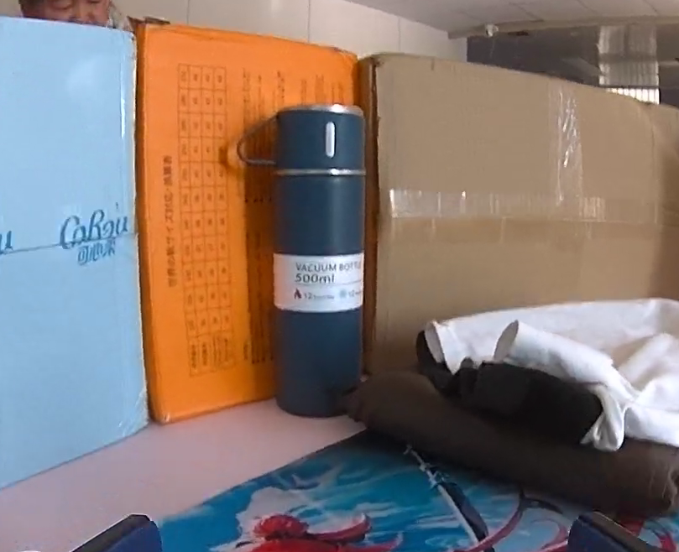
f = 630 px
Find the distance between the spot at pixel x=594, y=466 and the camera. [centimetres] Number only.
Answer:
29.1
Depth estimate for the spot at pixel x=529, y=153, please. [centimetres] Number only.
Answer:
57.6
please estimate depth for the spot at pixel x=39, y=62
[centimetres] Number only.
Answer:
33.6
the camera and the spot at pixel x=423, y=3 more than 410 cm apart? (yes/no)
Answer:
Yes.
Give me the range from the camera to the spot at pixel x=625, y=175. [centimetres] Number only.
Answer:
63.1
What's the depth to the spot at pixel x=457, y=452, in centimetres? Number only.
Answer:
34.9
